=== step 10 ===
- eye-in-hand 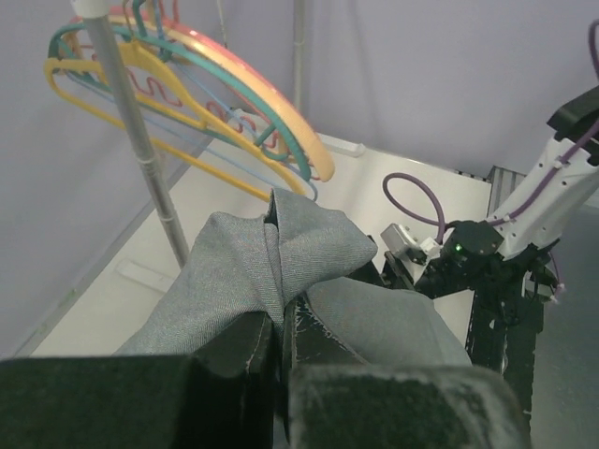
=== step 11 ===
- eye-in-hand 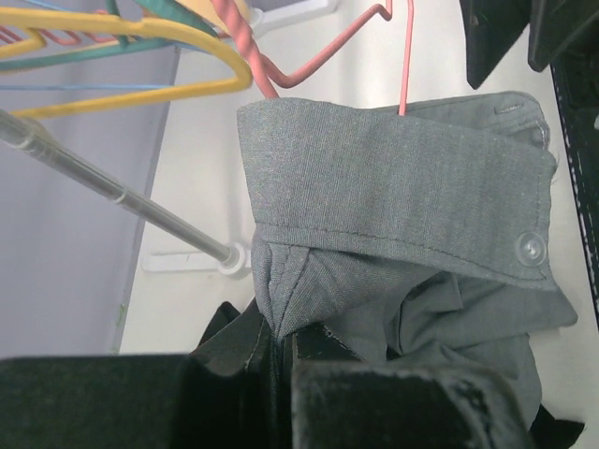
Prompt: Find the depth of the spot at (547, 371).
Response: 40.9 cm

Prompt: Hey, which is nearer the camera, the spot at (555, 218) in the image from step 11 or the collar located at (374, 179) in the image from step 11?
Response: the collar located at (374, 179) in the image from step 11

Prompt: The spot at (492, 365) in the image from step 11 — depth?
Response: 38.0 cm

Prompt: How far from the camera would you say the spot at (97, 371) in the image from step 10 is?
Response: 3.2 cm

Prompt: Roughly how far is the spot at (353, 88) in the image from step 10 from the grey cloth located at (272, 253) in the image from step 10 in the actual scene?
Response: 87.7 cm

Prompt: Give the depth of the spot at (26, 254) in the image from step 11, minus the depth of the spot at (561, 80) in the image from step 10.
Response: -15.6 cm

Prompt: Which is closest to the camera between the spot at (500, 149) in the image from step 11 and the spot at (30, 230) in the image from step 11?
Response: the spot at (500, 149) in the image from step 11

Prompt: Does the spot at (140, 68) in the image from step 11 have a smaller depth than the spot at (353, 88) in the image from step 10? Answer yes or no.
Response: yes

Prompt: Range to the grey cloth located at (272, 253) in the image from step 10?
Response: 11.2 cm

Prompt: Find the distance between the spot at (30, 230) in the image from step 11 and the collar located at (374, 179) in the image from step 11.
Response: 63.4 cm

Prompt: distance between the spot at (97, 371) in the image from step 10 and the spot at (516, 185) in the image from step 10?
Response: 99.9 cm

